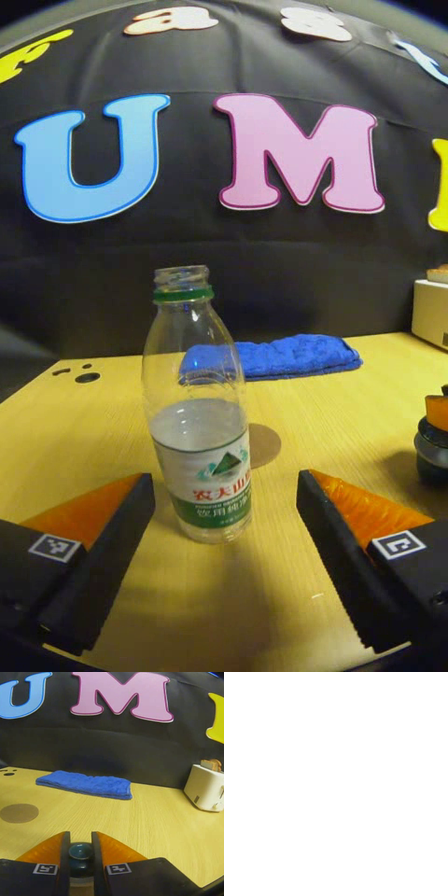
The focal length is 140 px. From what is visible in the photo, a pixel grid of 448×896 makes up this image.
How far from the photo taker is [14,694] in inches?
16.80

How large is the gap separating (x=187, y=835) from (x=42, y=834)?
0.30 metres

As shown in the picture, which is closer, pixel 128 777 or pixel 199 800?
pixel 199 800

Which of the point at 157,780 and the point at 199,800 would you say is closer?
the point at 199,800

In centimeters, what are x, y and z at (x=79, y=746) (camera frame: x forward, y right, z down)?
(56.6, -12.7, -17.7)

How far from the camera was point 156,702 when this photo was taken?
0.43 meters

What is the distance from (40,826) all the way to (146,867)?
0.23 m

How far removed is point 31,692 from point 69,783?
0.49m

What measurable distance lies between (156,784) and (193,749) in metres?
0.24

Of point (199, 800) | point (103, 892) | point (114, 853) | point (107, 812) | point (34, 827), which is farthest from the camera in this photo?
point (199, 800)

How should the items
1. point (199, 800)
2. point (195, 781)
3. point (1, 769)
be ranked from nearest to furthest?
point (199, 800) → point (195, 781) → point (1, 769)

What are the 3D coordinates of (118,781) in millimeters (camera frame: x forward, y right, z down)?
(535, 26, -9)

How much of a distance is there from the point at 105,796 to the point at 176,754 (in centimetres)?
35.7

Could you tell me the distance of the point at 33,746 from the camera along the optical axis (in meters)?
0.58

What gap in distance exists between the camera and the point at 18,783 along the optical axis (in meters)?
0.44

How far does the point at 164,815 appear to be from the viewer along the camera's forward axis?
14.25 inches

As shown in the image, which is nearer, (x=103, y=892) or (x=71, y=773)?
(x=103, y=892)

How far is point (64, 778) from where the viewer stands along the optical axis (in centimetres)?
50.7

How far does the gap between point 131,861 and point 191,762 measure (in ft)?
1.94

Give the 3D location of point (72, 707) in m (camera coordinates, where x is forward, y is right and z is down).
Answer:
(0.473, -0.131, -0.339)

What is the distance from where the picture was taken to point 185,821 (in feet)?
1.12

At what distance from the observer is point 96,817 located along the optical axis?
0.31 m

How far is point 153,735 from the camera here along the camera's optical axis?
513 mm
